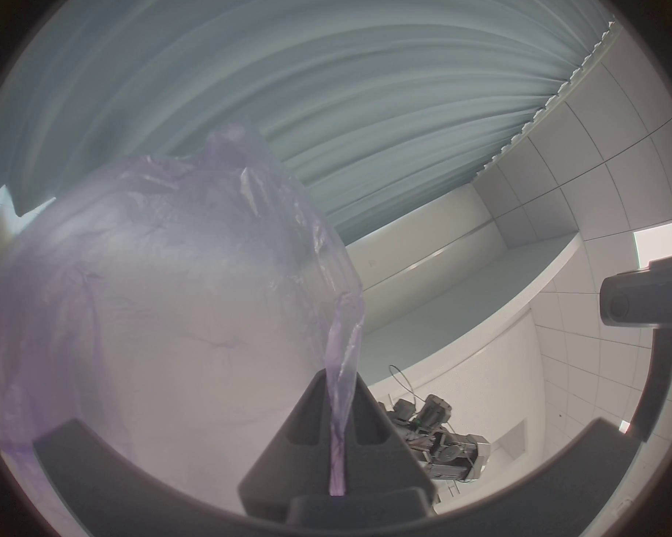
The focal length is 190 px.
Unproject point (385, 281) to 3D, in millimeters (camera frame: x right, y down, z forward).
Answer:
(596, 153, 2266)

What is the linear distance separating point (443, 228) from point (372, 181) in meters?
1.540

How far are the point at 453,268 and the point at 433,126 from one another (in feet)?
6.103

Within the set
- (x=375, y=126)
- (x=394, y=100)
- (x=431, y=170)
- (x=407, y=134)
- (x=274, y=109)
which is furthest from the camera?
(x=431, y=170)

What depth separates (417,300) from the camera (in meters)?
2.215

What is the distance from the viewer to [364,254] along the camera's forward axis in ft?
7.509

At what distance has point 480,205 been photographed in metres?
2.055

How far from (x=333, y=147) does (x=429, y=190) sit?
139.0 cm

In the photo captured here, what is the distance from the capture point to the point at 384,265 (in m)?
2.267

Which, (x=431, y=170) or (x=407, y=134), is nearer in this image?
(x=407, y=134)

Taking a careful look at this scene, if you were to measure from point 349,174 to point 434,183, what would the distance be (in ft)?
3.607

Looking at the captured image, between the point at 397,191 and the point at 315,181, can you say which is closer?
the point at 315,181

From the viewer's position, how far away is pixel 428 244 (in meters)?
2.180

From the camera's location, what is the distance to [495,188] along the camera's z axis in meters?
1.697

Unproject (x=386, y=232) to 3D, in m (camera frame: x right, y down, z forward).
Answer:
(0.610, -0.438, 2.236)

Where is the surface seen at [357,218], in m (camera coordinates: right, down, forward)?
(0.181, -0.424, 1.577)

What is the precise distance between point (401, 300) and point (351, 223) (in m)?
1.199

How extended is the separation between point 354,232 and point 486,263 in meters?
1.799

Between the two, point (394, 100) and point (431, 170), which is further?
point (431, 170)

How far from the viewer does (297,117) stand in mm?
477

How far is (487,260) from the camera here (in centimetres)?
209.3

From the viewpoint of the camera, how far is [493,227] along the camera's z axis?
2054 mm

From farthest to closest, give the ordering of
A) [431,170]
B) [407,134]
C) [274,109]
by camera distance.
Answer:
[431,170] → [407,134] → [274,109]
